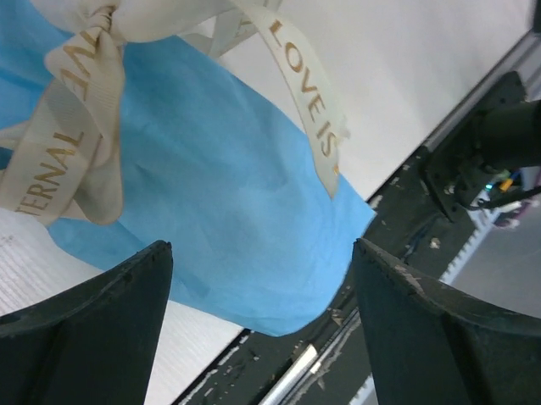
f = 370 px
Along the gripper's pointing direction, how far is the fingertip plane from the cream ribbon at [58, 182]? 1.1 cm
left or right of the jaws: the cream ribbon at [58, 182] left
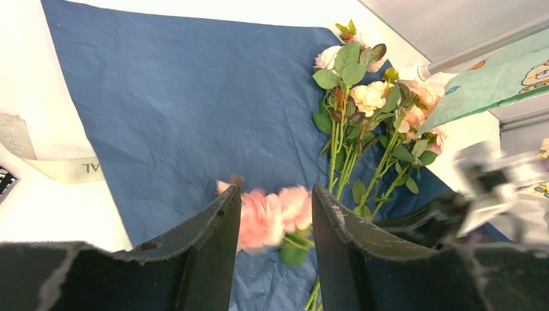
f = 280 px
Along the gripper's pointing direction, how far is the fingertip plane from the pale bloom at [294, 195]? 10.9 cm
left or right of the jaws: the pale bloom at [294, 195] right
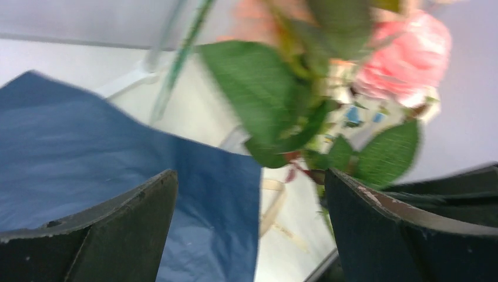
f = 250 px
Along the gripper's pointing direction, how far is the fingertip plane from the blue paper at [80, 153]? 18.9 cm
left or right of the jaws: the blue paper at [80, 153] left
